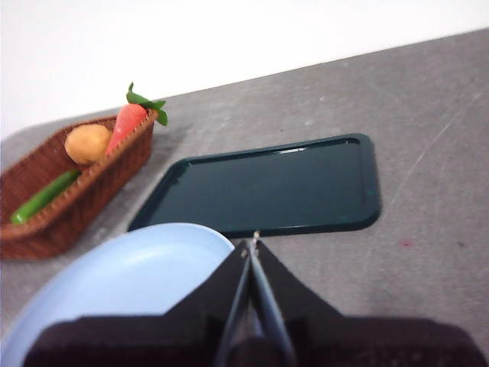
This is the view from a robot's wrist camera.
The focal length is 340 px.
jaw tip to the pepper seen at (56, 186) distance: 41.6 cm
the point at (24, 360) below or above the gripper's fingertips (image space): Below
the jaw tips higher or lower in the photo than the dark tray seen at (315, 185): Lower
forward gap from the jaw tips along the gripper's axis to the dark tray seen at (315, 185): 23.2 cm
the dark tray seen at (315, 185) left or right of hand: Right
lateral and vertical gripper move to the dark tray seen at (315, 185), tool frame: Right by 6.7 cm; down by 6.2 cm
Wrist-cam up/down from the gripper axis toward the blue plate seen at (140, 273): Down
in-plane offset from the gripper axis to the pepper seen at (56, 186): Left by 25.3 cm; down by 9.7 cm
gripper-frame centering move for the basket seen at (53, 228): Left by 20.4 cm; down by 10.3 cm
